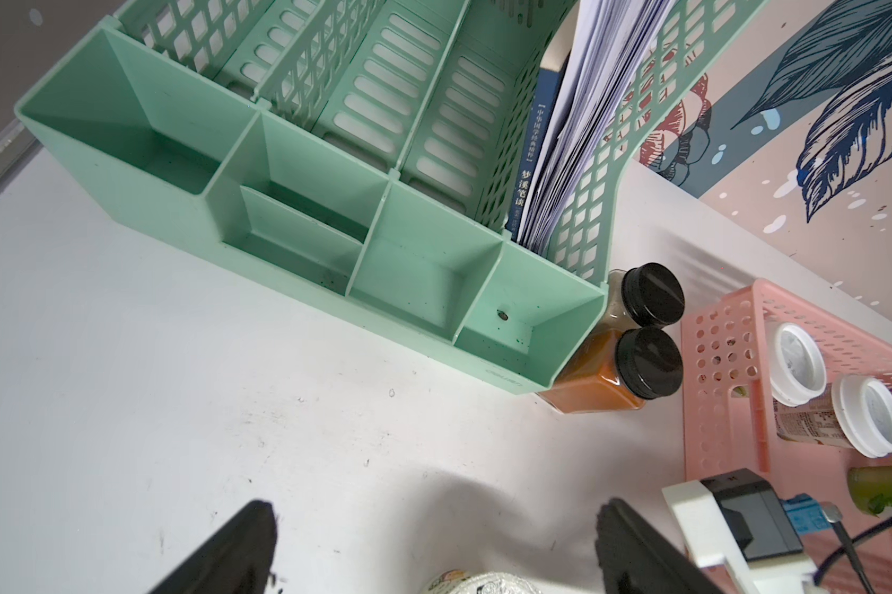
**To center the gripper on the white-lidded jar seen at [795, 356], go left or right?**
right

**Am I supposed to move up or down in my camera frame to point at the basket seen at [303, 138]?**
up

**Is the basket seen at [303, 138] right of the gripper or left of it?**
left

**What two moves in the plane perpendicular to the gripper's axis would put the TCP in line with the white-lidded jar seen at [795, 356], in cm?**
right 32.5, down 9.3

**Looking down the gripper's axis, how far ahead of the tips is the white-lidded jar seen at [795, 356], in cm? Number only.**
20.9

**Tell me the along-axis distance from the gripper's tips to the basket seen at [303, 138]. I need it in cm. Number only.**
16.4

